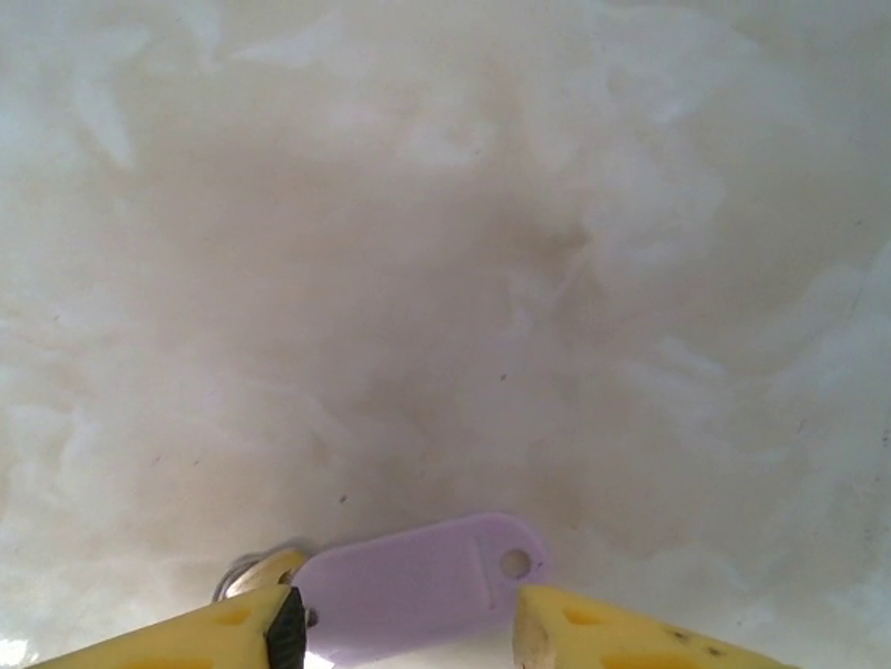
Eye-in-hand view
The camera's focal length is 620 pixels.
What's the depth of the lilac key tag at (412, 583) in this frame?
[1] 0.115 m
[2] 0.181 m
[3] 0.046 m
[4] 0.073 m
1
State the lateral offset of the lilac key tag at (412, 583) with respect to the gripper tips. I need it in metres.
Right by 0.001 m.
